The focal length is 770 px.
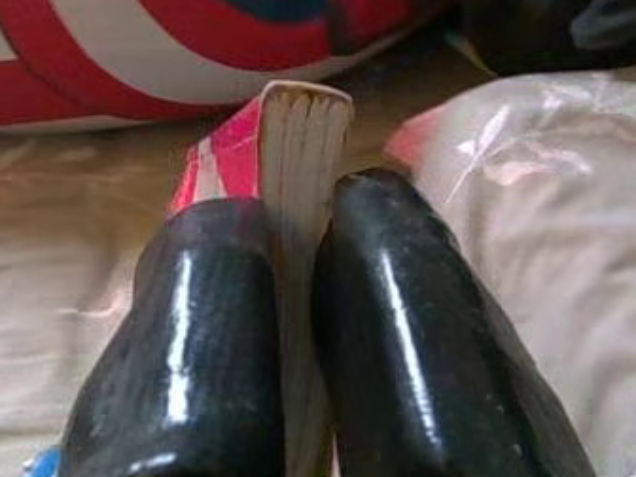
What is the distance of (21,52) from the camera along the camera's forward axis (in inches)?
22.33

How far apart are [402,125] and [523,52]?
109 millimetres

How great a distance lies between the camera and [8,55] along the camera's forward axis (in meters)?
0.57

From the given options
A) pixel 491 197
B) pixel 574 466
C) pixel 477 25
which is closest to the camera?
pixel 574 466

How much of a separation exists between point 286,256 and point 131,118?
0.57m

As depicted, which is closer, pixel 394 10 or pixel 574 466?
pixel 574 466

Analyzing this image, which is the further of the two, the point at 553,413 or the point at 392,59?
the point at 392,59

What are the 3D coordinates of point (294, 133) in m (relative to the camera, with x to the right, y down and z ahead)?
(-0.003, -0.014, 0.098)

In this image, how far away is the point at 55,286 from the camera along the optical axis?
0.54 meters

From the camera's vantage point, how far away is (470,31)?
63.2 centimetres

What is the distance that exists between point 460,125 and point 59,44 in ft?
1.01

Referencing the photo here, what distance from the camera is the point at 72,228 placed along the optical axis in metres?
0.59

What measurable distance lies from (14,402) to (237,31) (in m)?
0.31

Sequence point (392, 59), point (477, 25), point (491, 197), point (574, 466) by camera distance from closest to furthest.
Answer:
point (574, 466) → point (491, 197) → point (477, 25) → point (392, 59)

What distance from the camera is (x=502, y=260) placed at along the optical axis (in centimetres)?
46.1

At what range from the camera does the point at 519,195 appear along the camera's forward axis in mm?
476

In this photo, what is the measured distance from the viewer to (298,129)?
9.9 centimetres

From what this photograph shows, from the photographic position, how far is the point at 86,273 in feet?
1.81

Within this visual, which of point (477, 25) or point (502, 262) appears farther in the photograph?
point (477, 25)

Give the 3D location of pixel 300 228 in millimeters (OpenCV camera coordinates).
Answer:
(-3, -1, 97)

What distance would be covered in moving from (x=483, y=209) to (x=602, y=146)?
8.4 cm

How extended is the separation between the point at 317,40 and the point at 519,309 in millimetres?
284

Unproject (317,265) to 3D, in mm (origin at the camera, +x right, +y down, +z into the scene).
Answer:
(0, 3, 95)
